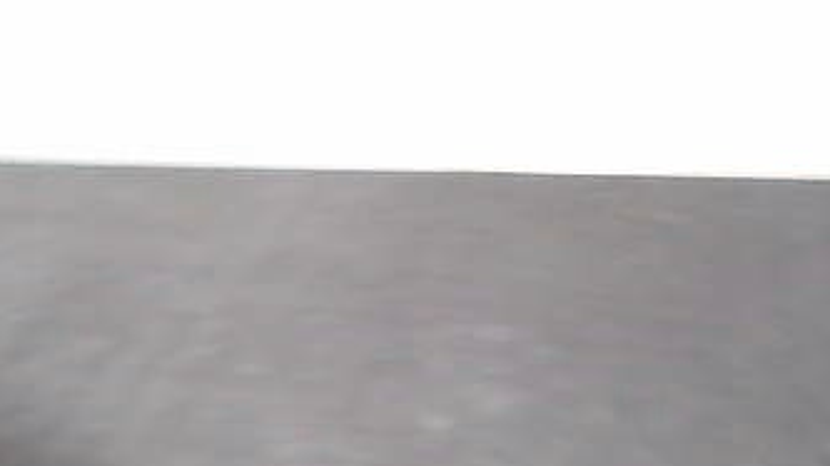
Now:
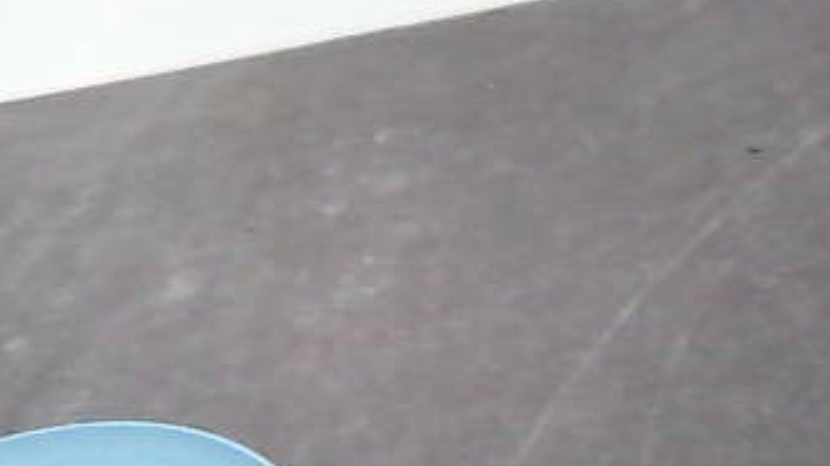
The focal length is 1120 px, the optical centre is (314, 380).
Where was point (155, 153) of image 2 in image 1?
[275, 289]
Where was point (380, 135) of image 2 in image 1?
[490, 331]
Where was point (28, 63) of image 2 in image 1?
[160, 133]
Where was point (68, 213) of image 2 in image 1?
[190, 352]
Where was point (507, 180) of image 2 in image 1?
[603, 435]
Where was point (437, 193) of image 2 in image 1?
[537, 432]
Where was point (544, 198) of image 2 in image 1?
out of view
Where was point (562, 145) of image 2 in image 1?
[659, 401]
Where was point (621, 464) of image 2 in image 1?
out of view
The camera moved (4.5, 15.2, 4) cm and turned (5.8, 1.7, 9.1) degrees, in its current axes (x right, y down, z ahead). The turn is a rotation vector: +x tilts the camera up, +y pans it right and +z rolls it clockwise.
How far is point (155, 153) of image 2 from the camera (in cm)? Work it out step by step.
Match in image 1: (275, 289)
Lens distortion: small
Corrected for the turn = (275, 289) rotated by (-5.8, -1.7, -9.1) degrees = (237, 412)
Disparity in y = 412 - 153 = 259 px
Pixels from centre = 412 - 380 = 32 px
Depth = (focal length × move down - pixels from centre × move ahead) / disparity = (1120 × 15.2 - 32 × 4) / 259 = (17024 - 128) / 259 = 16896 / 259 = 65.2 cm
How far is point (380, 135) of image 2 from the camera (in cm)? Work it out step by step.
Match in image 1: (490, 331)
Lens distortion: small
Corrected for the turn = (490, 331) rotated by (-5.8, -1.7, -9.1) degrees = (455, 419)
Disparity in y = 419 - 135 = 284 px
Pixels from centre = 419 - 380 = 39 px
Depth = (focal length × move down - pixels from centre × move ahead) / disparity = (1120 × 15.2 - 39 × 4) / 284 = (17024 - 156) / 284 = 16868 / 284 = 59.4 cm
